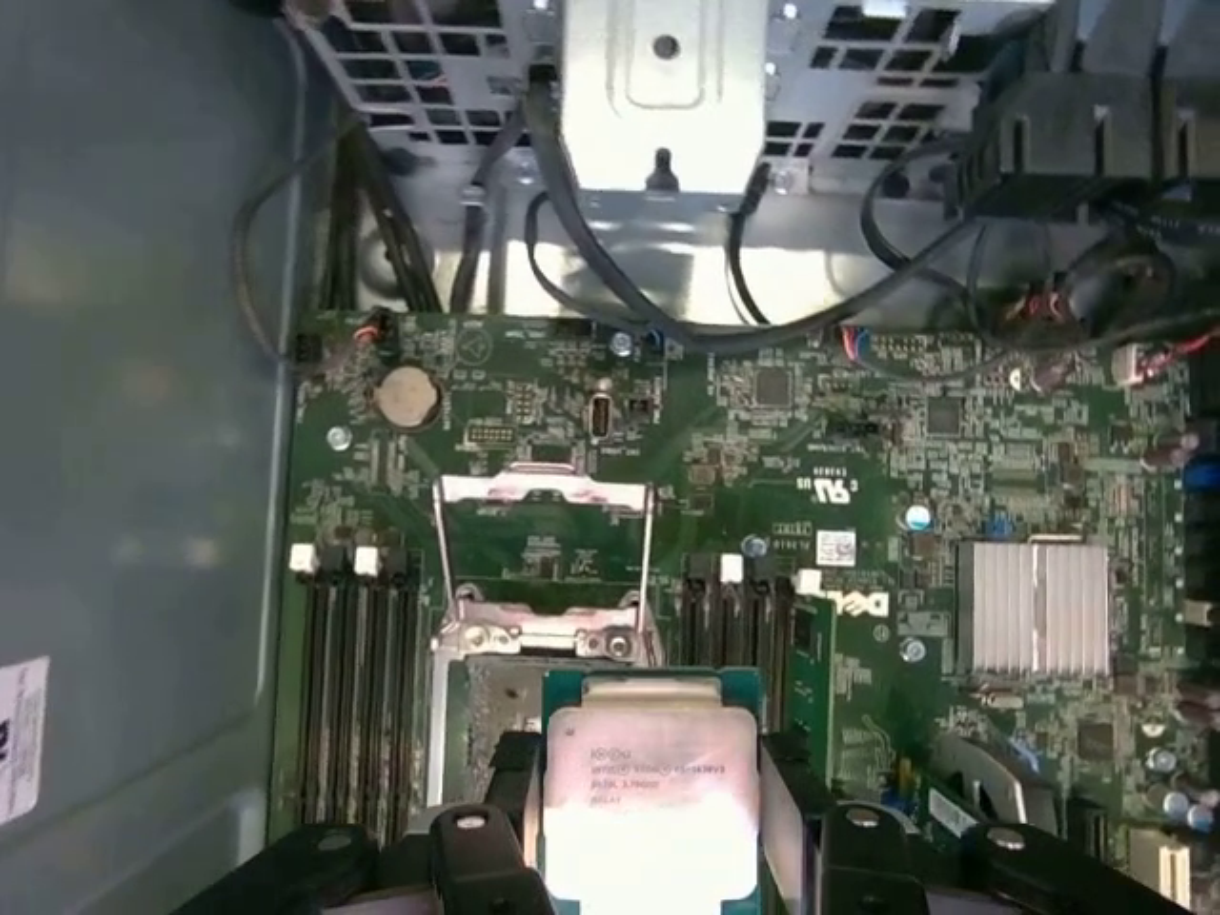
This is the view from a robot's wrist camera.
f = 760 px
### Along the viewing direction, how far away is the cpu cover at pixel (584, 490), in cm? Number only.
23.1

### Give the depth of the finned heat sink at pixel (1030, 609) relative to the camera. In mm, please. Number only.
240

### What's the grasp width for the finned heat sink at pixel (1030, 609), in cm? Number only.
4.9

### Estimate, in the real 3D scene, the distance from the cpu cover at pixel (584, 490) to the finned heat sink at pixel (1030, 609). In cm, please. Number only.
14.8

